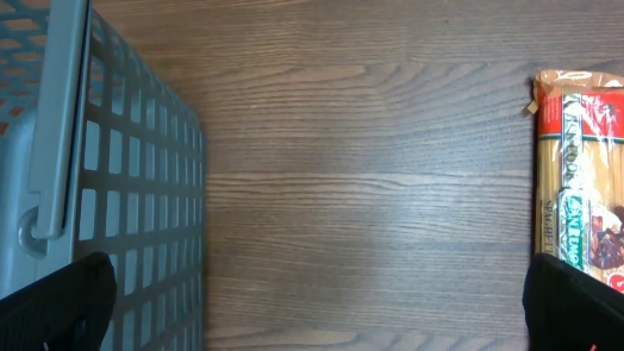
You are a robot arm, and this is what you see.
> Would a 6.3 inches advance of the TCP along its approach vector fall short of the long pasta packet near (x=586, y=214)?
yes
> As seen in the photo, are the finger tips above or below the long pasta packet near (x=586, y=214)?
below
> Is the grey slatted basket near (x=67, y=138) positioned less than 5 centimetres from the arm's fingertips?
no
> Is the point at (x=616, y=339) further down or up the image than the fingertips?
down
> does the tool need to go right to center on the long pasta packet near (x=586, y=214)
yes
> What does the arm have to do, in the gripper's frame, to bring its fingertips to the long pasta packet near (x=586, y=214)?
right by 10.0 inches, down by 5.9 inches, forward by 8.7 inches
